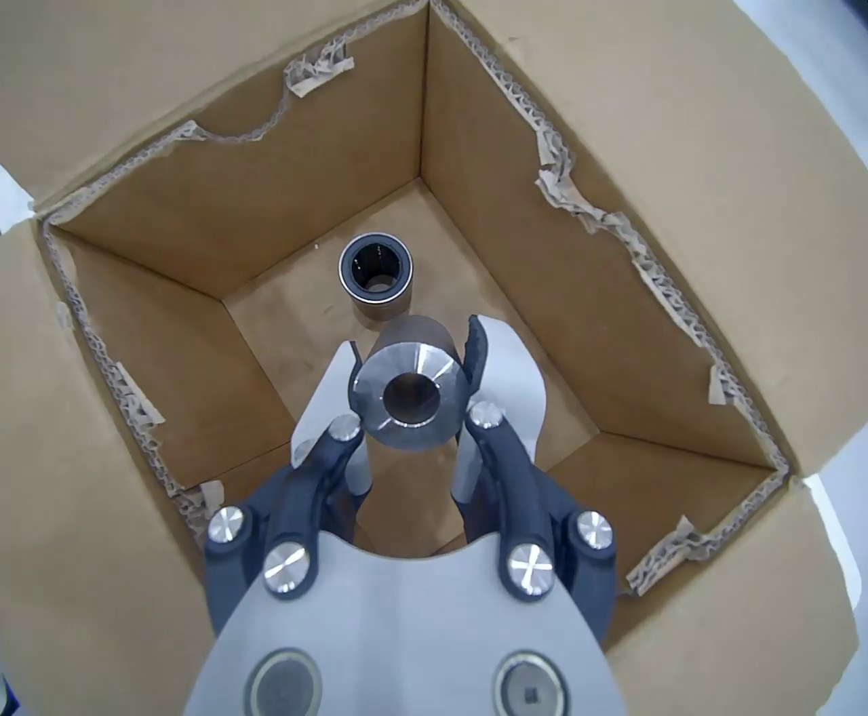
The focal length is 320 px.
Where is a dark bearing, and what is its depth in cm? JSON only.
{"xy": [374, 274], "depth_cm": 26.6}
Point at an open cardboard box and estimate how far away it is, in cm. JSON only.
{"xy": [204, 169], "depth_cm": 16.7}
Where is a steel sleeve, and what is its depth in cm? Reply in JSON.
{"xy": [413, 400], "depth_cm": 10.3}
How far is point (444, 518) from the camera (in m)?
0.27
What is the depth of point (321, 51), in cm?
15.2
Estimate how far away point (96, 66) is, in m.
0.12
